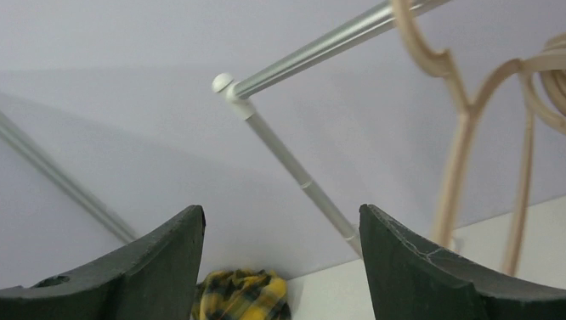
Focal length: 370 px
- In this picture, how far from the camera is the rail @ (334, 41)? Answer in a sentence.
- That's 0.303 m.
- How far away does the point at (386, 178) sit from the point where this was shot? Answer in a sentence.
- That's 0.752 m.
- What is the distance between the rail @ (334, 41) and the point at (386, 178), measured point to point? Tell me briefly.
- Best guess: 0.499 m.
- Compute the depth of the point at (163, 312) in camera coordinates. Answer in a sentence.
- I'd estimate 0.097 m.
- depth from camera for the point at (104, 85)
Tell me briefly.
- 0.777 m from the camera.
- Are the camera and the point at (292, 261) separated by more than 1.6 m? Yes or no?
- No.
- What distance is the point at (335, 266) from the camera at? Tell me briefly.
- Around 0.917 m.
